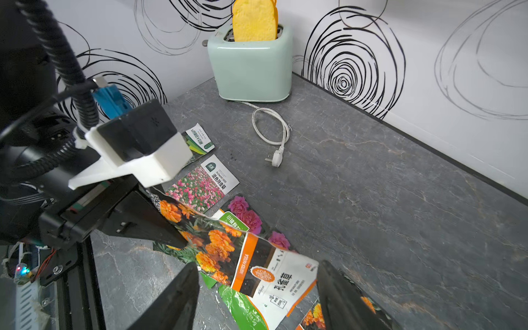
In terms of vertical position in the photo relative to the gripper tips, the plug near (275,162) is further up.
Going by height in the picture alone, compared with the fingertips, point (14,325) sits lower.
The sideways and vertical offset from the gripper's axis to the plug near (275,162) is 3.7 cm right and 9.8 cm down.
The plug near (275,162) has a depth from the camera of 42.6 cm.
